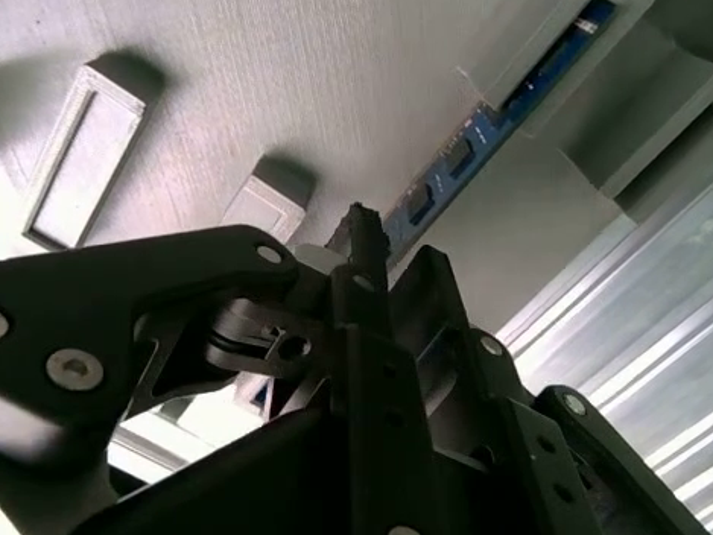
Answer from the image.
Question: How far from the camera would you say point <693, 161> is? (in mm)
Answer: 136 millimeters

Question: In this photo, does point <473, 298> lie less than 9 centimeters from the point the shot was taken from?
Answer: nope

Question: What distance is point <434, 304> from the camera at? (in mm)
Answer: 136 millimeters

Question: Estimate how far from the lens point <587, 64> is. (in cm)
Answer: 12.8 centimeters

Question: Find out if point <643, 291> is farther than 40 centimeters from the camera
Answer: nope

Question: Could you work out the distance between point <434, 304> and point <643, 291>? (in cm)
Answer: 9.0 centimeters

